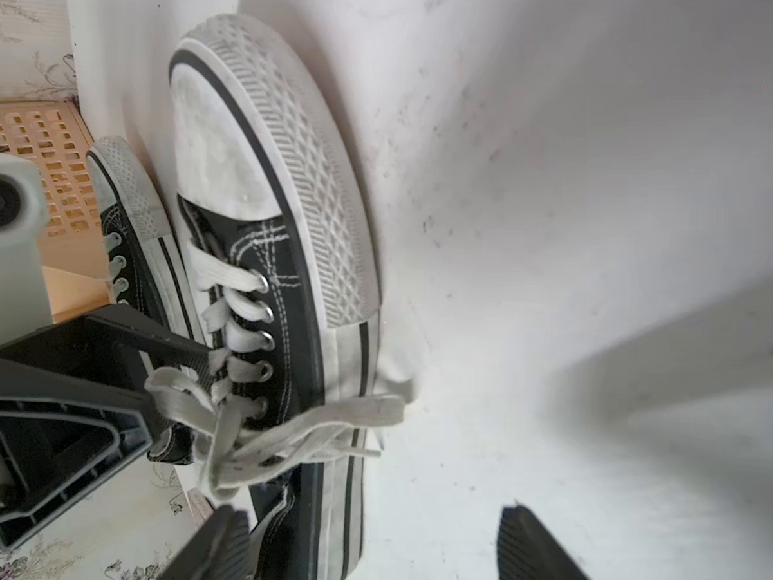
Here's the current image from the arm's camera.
> Which half of the frame is the better place to drop a tool that must not touch the shoe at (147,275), right or left?
right
> Starting at the camera, which would the arm touch after the longer straight move, the sneaker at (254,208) or the shoe?
the shoe
> If someone denied that the sneaker is nearer the camera than the shoe, would they be wrong or right?
wrong
